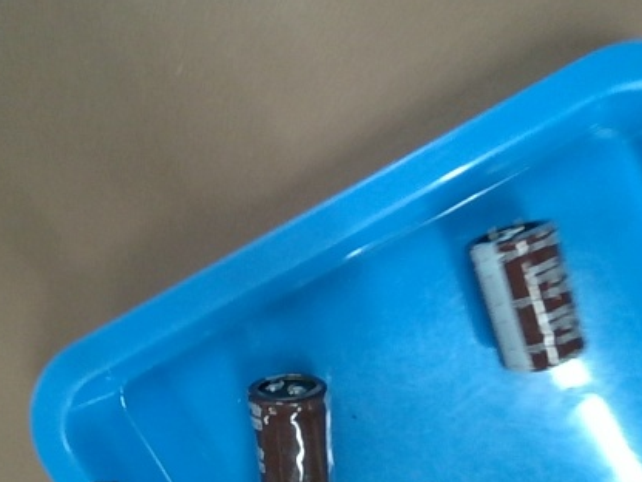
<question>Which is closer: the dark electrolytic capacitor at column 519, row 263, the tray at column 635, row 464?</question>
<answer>The dark electrolytic capacitor.</answer>
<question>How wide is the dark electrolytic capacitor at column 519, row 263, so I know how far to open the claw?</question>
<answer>2.6 cm.</answer>
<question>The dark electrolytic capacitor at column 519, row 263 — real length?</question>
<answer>4.9 cm.</answer>
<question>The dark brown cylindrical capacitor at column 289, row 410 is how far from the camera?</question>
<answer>20.8 cm.</answer>
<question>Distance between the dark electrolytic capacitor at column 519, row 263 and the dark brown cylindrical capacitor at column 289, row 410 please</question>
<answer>9.1 cm.</answer>
